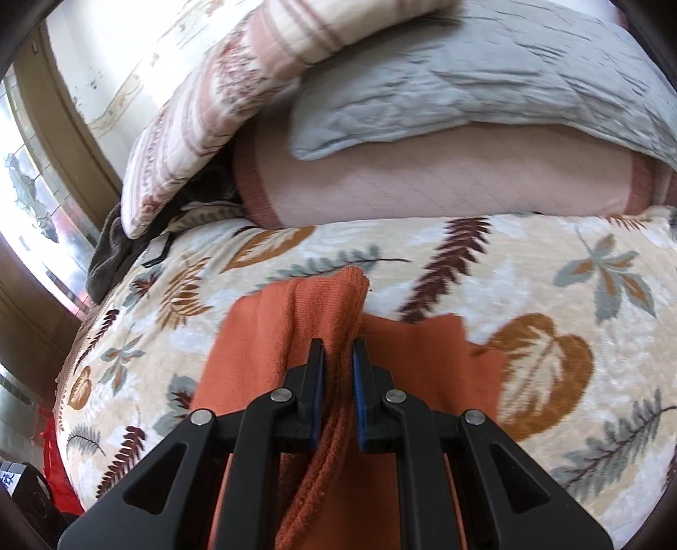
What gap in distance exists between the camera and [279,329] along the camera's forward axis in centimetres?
12.7

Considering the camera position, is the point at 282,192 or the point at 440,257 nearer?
the point at 440,257

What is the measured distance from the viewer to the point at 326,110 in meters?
0.246

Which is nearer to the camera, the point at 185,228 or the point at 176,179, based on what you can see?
the point at 176,179

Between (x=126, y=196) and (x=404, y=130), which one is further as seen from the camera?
(x=126, y=196)

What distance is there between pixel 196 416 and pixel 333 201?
1.219ft

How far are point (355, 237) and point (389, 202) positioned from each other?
76mm

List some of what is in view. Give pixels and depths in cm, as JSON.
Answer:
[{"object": "pink pillow", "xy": [422, 186], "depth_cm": 32.9}, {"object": "grey quilted pillow", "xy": [466, 97], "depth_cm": 18.3}]

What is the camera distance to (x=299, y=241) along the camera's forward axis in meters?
0.392

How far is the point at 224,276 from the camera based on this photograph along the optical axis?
392 millimetres

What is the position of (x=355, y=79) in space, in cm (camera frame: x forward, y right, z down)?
(20.9, 2.0, -20.4)

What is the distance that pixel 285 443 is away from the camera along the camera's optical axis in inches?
2.44

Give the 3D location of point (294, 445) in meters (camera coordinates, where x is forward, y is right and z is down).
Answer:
(0.062, -0.012, 0.047)

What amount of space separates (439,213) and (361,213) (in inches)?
4.70

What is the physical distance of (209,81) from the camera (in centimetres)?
21.2

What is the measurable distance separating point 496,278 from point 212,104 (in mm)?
357

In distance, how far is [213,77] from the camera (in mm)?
207

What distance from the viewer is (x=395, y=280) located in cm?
27.9
